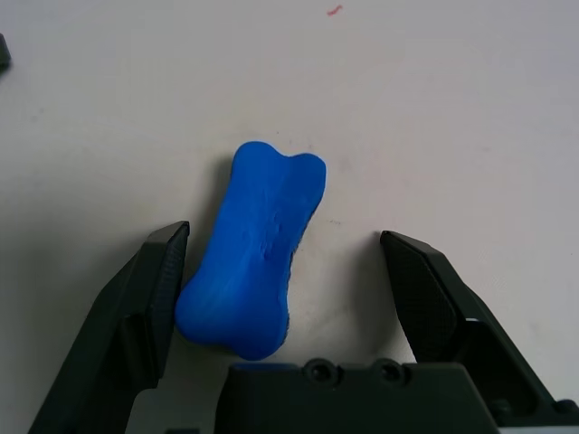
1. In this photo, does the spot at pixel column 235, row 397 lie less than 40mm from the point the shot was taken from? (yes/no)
no
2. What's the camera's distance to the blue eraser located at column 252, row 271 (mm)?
The depth is 113mm.
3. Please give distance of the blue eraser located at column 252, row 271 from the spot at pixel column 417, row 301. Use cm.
5.1cm or so.
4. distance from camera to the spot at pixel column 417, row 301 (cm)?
Depth: 10.6cm.
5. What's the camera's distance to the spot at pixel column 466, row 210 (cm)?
Approximately 15.5cm.
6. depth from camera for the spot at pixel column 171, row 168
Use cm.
Roughly 14.3cm from the viewpoint.
